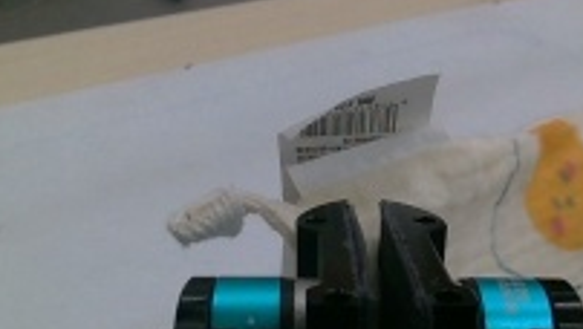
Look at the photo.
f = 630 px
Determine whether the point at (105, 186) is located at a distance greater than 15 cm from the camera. Yes.
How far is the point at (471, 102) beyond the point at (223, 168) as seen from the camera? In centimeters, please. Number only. 5.8
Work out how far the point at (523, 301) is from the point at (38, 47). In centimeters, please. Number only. 28.8
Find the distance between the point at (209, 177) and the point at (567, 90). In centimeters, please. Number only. 19.6
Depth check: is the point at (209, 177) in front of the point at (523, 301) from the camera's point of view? No.
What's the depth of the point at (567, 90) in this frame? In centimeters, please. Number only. 32.4
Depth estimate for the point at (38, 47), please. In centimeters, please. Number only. 31.3
